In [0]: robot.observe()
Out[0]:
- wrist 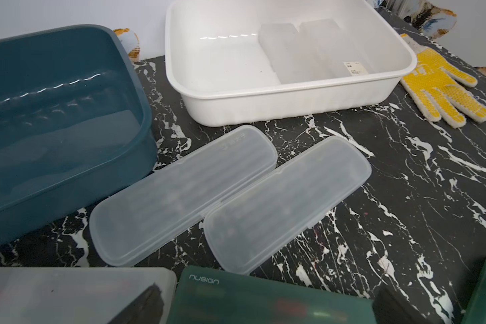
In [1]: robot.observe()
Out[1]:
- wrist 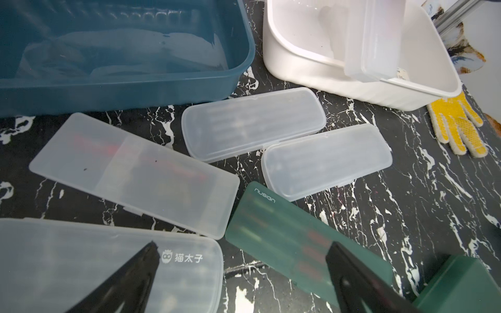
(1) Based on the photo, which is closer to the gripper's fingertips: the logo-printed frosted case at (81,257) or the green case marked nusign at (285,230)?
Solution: green case marked nusign
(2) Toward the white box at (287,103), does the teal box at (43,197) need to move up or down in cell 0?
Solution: up
